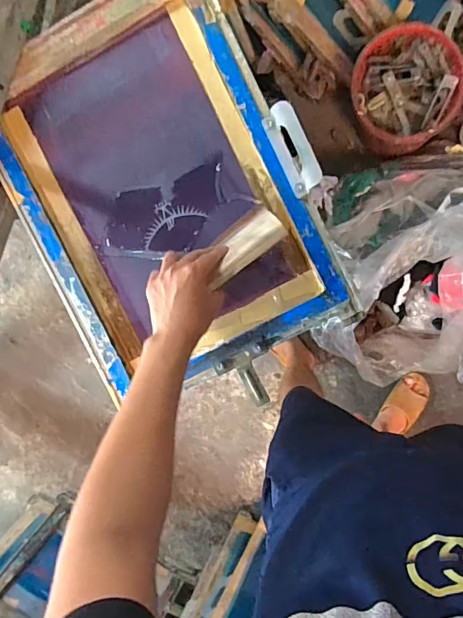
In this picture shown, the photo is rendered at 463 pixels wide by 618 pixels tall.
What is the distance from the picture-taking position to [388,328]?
1.244 metres

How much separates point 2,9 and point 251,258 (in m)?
0.463

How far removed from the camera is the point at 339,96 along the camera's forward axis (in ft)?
4.202

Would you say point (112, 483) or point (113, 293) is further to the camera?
point (113, 293)

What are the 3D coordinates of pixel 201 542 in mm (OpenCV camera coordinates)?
(-92, 728, 1398)

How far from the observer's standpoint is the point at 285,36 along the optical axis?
1.129 meters

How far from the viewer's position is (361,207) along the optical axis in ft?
3.797

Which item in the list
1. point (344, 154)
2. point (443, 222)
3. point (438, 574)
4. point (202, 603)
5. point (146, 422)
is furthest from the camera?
point (344, 154)

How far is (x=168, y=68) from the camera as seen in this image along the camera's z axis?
701 mm

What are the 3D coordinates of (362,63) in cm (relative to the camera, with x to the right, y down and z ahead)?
(30.6, -56.4, 110.4)

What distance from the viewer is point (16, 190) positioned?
2.359 feet

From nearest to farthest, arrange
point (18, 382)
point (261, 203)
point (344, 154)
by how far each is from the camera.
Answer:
point (261, 203) → point (344, 154) → point (18, 382)

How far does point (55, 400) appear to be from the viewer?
4.923 feet

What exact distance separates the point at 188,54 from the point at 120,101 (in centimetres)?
11.8

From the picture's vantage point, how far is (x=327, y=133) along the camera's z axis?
1305 millimetres

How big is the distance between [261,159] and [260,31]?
60.6 centimetres

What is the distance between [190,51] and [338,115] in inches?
28.19

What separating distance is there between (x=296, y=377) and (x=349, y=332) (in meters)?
0.187

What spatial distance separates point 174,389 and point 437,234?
2.705ft

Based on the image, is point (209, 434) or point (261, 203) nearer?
point (261, 203)

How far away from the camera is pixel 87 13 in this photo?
691mm

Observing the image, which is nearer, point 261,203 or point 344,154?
point 261,203

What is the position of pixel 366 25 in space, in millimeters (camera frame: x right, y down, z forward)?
(316, -653, 1114)
